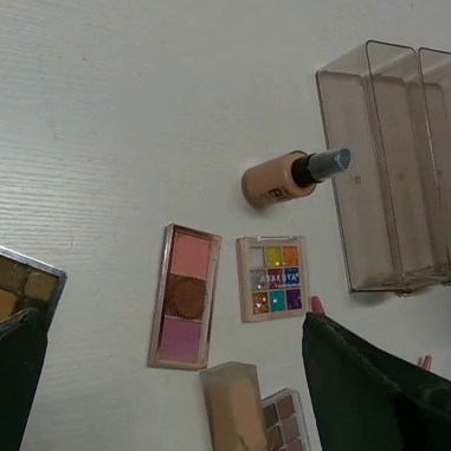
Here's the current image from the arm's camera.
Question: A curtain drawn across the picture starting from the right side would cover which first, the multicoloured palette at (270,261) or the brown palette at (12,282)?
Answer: the multicoloured palette

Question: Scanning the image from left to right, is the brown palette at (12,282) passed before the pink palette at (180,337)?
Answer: yes

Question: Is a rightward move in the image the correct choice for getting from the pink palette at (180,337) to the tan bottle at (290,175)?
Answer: yes

